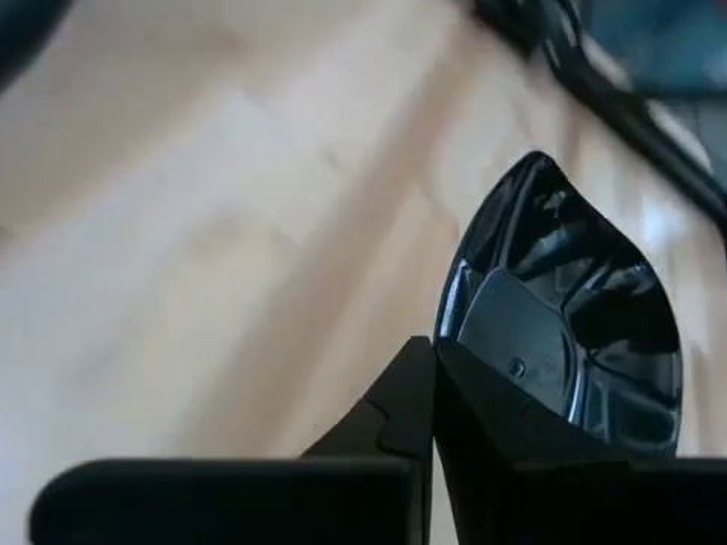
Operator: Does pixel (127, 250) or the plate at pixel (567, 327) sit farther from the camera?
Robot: Pixel (127, 250).
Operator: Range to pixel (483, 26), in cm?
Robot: 50.1 cm.
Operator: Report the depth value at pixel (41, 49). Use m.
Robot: 0.239 m.
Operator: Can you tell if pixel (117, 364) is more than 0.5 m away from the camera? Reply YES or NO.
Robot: NO.
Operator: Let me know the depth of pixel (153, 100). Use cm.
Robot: 25.6 cm.
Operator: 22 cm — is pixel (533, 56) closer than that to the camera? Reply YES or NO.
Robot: NO.
